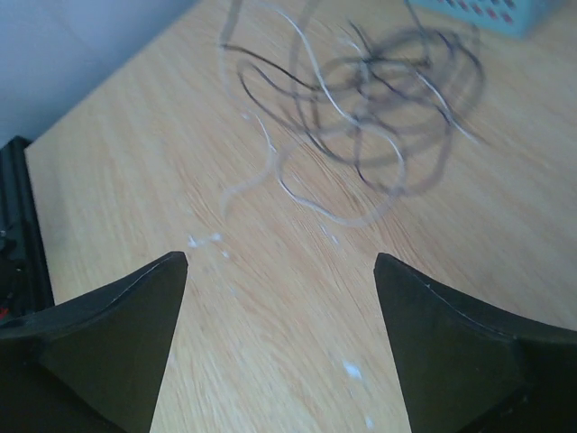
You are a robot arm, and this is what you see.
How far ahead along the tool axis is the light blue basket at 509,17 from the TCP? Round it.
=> 0.25 m.
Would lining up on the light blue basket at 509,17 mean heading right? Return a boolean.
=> True
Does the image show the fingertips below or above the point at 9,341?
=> Above.
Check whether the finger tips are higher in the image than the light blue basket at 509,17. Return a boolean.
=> False.
